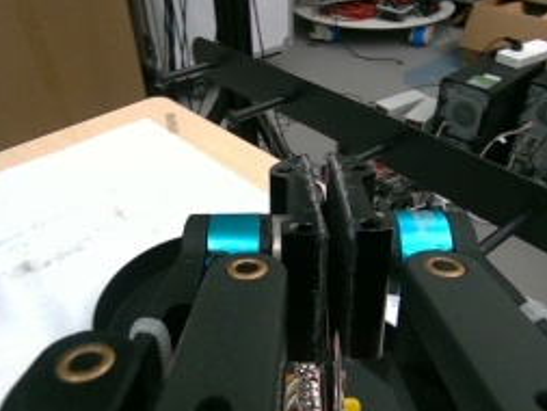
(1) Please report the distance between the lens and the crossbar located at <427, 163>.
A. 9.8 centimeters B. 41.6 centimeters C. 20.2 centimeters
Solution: C
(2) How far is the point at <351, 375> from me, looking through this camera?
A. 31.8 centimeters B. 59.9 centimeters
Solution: A
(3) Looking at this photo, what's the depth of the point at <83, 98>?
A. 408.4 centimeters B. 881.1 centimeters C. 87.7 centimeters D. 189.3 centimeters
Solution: D
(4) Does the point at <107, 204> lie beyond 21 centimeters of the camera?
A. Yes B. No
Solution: A
